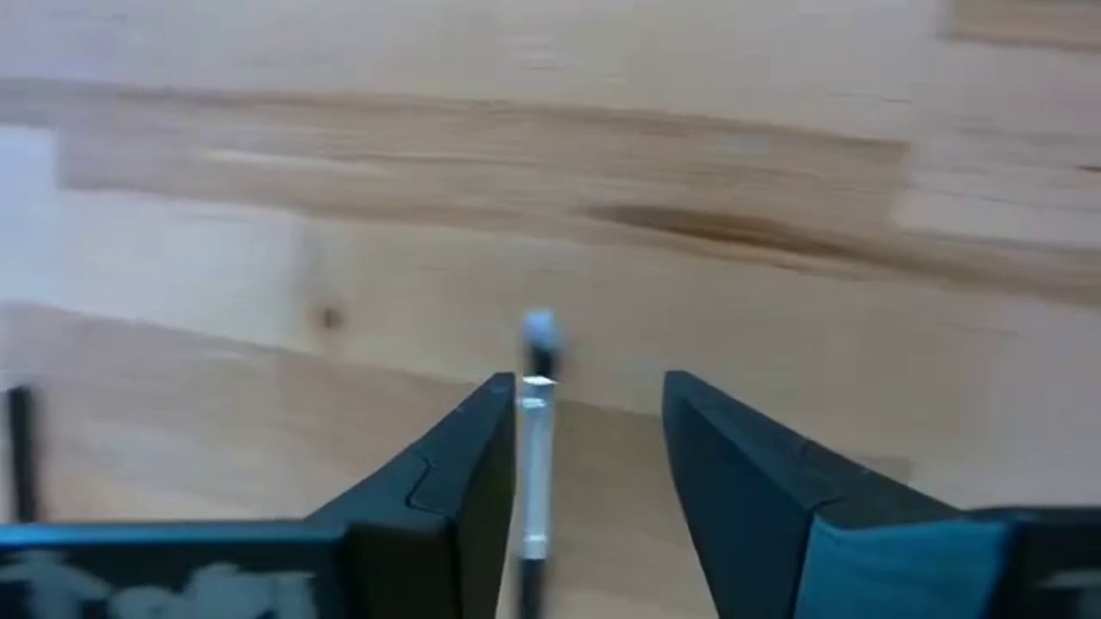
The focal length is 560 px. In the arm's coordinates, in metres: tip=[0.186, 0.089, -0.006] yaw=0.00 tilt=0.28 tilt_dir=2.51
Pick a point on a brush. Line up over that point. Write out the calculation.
Brush: pixel (535, 437)
Where the gripper would land: (609, 377)
Offset right in the image ≈ -0.016 m
Offset up in the image ≈ -0.014 m
Image right, in the arm's axes = (cos(yaw), sin(yaw)) = (cos(0.00), sin(0.00)) = (1.000, 0.000)
Image up, in the arm's axes = (-sin(yaw), cos(yaw)) = (0.000, 1.000)
Move = offset right × image right + offset up × image up = -0.016 × (1.000, 0.000) + (-0.014) × (0.000, 1.000) = (-0.016, -0.014) m
New position = tip + move = (0.186, 0.089) + (-0.016, -0.014) = (0.170, 0.075) m
Length of the move = √((-0.016)² + (-0.014)²) = 0.021 m
Already lined up (within 0.02 m)? 0.021 ≥ 0.02, so no
